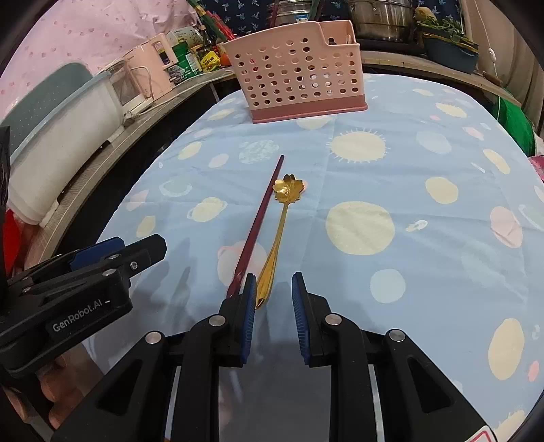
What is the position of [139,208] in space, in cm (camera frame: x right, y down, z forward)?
(-19.3, -2.9, 25.8)

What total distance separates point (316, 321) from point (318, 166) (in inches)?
6.38

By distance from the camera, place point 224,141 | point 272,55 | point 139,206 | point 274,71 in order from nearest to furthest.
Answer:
point 272,55 → point 274,71 → point 139,206 → point 224,141

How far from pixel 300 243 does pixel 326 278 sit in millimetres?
35

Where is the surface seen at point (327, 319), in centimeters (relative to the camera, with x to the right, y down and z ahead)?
(2.1, 3.6, 7.6)

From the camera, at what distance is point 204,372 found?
0.051 m

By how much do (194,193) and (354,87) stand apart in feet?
0.864

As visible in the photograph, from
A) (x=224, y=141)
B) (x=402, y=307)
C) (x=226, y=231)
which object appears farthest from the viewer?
(x=224, y=141)

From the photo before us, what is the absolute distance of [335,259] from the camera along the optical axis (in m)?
0.141

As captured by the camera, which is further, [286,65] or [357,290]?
[286,65]

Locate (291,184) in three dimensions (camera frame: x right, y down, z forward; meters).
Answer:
(0.016, -0.039, 0.184)

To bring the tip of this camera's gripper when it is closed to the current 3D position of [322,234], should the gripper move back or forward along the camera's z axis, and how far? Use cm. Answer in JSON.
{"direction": "forward", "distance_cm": 2.7}

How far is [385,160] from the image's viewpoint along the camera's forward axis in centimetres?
18.4

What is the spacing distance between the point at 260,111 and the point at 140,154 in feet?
1.454

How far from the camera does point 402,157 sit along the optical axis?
179 millimetres

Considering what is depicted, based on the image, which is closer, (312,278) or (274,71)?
(312,278)

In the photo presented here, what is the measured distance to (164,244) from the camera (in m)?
0.136

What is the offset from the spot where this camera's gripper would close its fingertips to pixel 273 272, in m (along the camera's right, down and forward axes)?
(-0.001, -0.006, 0.018)

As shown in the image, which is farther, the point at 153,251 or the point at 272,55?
the point at 272,55

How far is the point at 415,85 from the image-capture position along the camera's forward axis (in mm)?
300

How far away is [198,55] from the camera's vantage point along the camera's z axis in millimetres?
727

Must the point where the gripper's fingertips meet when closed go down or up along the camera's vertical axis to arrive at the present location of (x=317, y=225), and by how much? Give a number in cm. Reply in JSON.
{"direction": "up", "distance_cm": 3.9}

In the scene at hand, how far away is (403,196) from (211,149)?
262mm

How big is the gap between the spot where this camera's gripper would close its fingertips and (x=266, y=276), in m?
0.018

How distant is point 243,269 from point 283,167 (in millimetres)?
119

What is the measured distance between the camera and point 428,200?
0.470 ft

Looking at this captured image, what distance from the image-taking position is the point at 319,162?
0.206 meters
